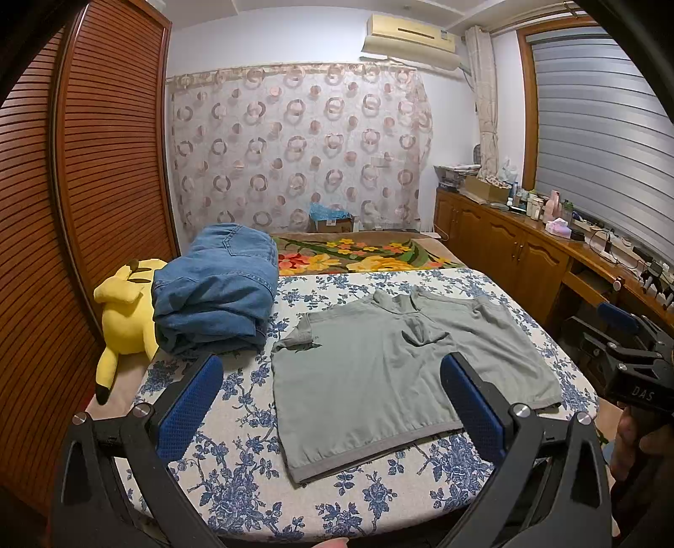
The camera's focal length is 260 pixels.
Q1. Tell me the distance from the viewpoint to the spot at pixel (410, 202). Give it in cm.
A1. It's roughly 223.2 cm from the lens.

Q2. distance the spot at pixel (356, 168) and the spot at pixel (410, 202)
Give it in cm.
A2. Roughly 58.4 cm.

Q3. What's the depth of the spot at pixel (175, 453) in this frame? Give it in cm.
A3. Its depth is about 6.0 cm.

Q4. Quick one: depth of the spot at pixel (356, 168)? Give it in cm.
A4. 207.0 cm.

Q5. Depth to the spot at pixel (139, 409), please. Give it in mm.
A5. I'd estimate 61 mm.

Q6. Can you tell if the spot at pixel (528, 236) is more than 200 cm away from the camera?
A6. no

